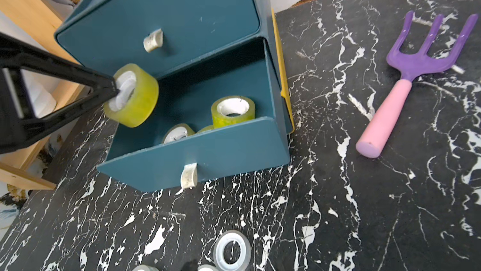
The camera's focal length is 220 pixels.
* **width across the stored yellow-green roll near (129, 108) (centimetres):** 3.6
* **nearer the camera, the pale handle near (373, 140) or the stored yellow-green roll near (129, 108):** stored yellow-green roll
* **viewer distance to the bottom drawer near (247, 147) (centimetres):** 18.2
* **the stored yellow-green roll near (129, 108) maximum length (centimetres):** 5.0
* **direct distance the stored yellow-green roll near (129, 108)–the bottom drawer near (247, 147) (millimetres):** 112
